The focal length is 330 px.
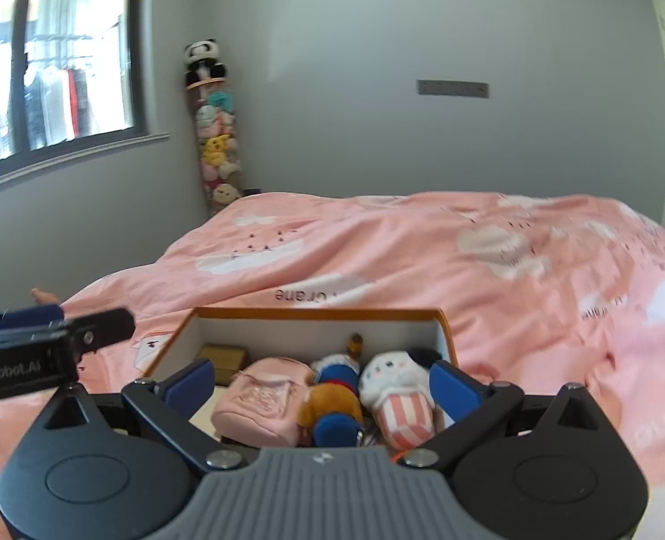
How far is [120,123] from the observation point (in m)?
1.612

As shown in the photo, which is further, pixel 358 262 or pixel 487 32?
pixel 487 32

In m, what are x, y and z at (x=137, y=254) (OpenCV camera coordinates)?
(-1.057, -0.092, 1.609)

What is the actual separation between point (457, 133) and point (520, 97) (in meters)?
0.484

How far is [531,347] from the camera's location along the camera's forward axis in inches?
16.10

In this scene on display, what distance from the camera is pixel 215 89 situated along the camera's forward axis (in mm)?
1838

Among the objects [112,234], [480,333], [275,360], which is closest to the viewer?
[275,360]

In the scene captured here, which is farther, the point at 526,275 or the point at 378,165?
the point at 378,165

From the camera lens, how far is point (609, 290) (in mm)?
503

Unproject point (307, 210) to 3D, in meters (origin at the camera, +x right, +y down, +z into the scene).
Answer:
(-0.077, -0.181, 1.015)

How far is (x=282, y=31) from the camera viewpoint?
1.753 meters

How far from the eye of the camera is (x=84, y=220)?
124.6 cm

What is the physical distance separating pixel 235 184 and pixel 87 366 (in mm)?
1914

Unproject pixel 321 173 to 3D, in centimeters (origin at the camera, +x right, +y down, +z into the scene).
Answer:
(-6.6, -62.0, 209.4)

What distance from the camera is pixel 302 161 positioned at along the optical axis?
2094 mm

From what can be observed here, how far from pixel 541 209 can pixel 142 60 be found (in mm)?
2200

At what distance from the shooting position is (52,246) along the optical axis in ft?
3.536

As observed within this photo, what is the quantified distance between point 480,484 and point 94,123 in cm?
234.7

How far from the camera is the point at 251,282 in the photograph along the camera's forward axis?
0.559m

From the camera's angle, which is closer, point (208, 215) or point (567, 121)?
point (567, 121)

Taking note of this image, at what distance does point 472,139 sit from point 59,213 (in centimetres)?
219.3

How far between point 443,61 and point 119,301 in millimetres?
1984

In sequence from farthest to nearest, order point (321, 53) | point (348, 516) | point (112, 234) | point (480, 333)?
point (321, 53) → point (112, 234) → point (480, 333) → point (348, 516)
